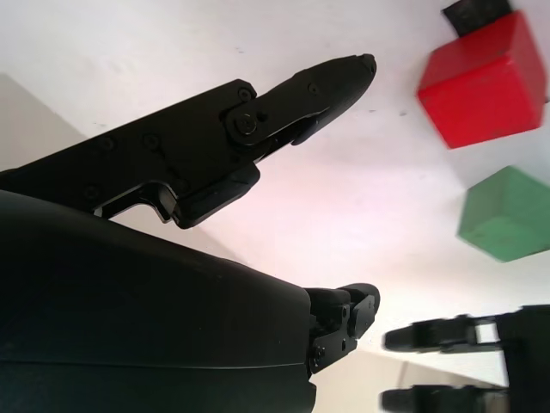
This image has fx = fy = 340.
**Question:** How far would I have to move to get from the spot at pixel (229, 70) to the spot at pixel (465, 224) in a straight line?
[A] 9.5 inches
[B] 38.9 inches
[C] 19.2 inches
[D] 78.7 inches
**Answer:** A

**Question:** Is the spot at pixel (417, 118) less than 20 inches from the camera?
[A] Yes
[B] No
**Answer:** A

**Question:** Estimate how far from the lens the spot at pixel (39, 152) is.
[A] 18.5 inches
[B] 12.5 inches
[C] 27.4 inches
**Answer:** A

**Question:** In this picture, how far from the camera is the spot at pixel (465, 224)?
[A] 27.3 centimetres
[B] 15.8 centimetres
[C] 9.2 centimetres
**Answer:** A

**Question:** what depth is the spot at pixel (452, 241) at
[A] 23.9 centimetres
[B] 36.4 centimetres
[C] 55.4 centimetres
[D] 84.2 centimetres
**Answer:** B

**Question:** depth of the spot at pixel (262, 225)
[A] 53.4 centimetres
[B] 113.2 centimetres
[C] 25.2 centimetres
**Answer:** A

